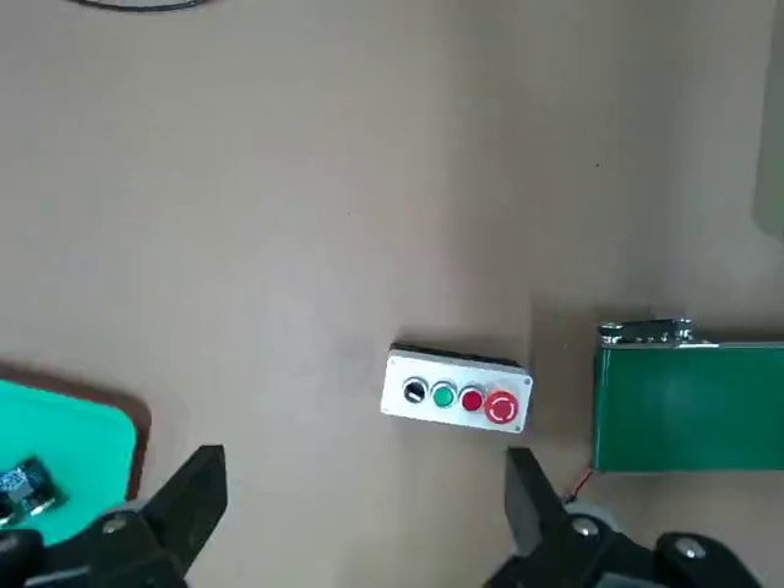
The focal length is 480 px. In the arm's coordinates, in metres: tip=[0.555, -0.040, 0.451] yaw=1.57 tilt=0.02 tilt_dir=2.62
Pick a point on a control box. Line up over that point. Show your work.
Control box: at (439, 386)
Spot straight below the gripper: (390, 301)
Error right in the image ≈ 0.057 m
Error up in the image ≈ -0.090 m
Image right, in the arm's axes = (cos(yaw), sin(yaw)) = (cos(1.57), sin(1.57)) = (0.001, 1.000)
Image up, in the arm's axes = (-sin(yaw), cos(yaw)) = (-1.000, 0.001)
Move = error right × image right + error up × image up = 0.057 × (0.001, 1.000) + (-0.090) × (-1.000, 0.001) = (0.090, 0.057) m
New position = tip + move = (0.555, -0.040) + (0.090, 0.057) = (0.645, 0.017) m
Length of the move = √(0.090² + 0.057²) = 0.107 m
Lined up to begin with (within 0.02 m)? 0.107 ≥ 0.02, so no
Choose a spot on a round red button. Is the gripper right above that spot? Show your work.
Round red button: at (502, 404)
Spot straight below the gripper: (390, 301)
Error right in the image ≈ 0.127 m
Error up in the image ≈ -0.107 m
Image right, in the arm's axes = (cos(yaw), sin(yaw)) = (cos(1.57), sin(1.57)) = (0.001, 1.000)
Image up, in the arm's axes = (-sin(yaw), cos(yaw)) = (-1.000, 0.001)
Move = error right × image right + error up × image up = 0.127 × (0.001, 1.000) + (-0.107) × (-1.000, 0.001) = (0.107, 0.127) m
New position = tip + move = (0.555, -0.040) + (0.107, 0.127) = (0.662, 0.087) m
Length of the move = √(0.107² + 0.127²) = 0.166 m
Lined up (within 0.02 m)? 0.166 ≥ 0.02, so no
